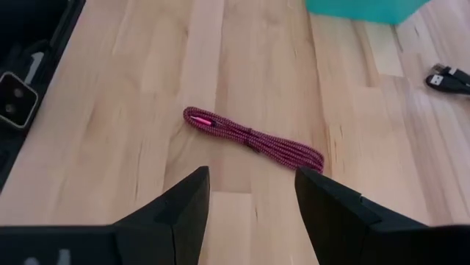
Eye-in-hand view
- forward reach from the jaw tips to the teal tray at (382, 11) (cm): 31.9
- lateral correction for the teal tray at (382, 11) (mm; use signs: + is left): -223
